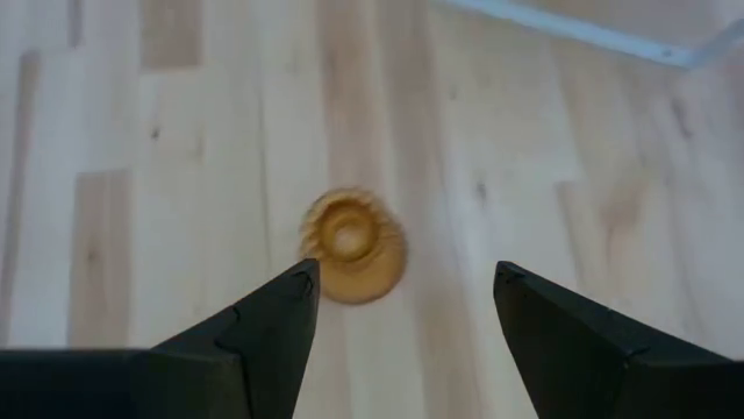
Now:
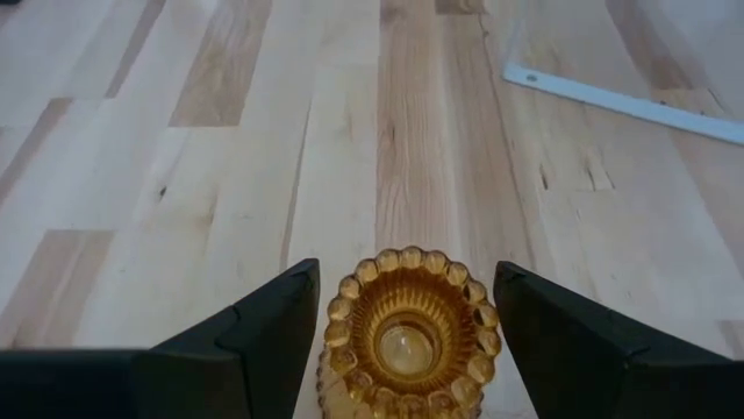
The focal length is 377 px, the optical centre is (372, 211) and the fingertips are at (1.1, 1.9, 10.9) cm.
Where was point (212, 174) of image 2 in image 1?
[192, 116]
